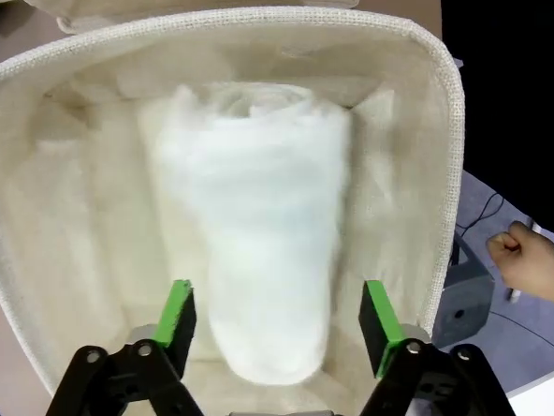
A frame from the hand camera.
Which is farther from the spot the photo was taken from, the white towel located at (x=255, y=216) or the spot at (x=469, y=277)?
The spot at (x=469, y=277)
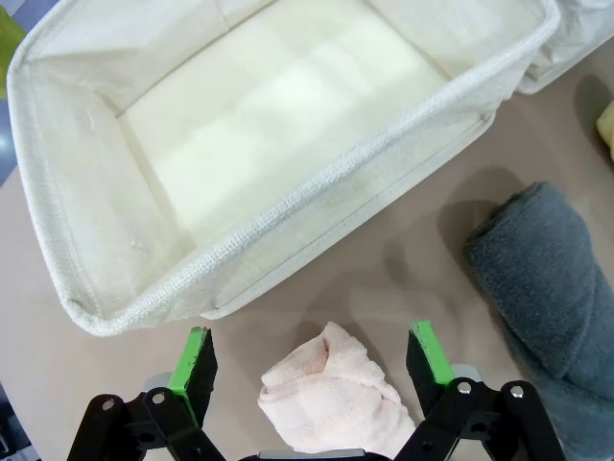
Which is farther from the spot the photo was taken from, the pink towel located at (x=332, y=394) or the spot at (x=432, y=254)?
The spot at (x=432, y=254)
